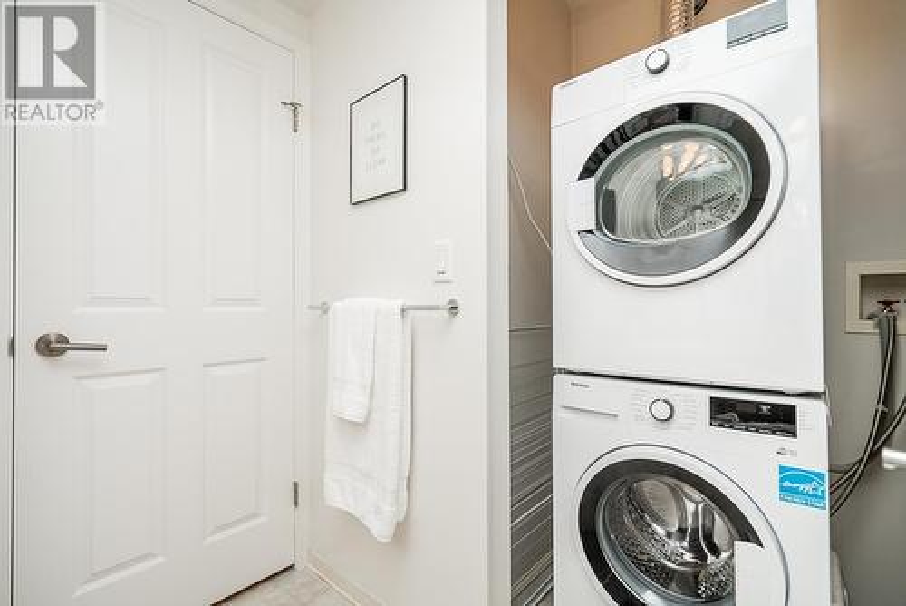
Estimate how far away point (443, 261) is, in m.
1.25
